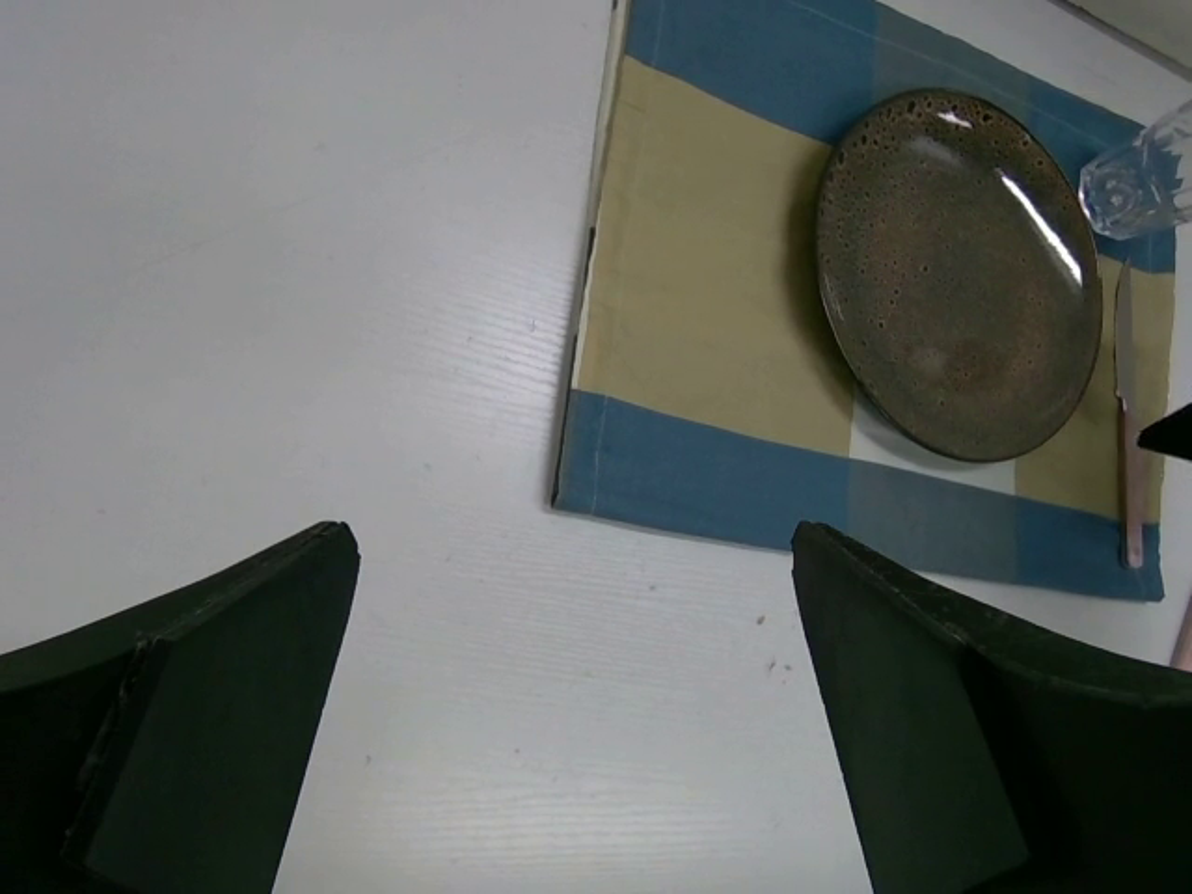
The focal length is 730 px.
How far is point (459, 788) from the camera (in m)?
0.35
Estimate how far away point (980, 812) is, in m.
0.08
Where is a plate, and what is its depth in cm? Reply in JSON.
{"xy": [954, 237], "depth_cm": 47.6}
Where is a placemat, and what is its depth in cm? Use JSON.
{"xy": [717, 423], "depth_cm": 40.6}
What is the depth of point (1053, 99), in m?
0.53
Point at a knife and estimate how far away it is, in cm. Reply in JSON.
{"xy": [1131, 457], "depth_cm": 52.5}
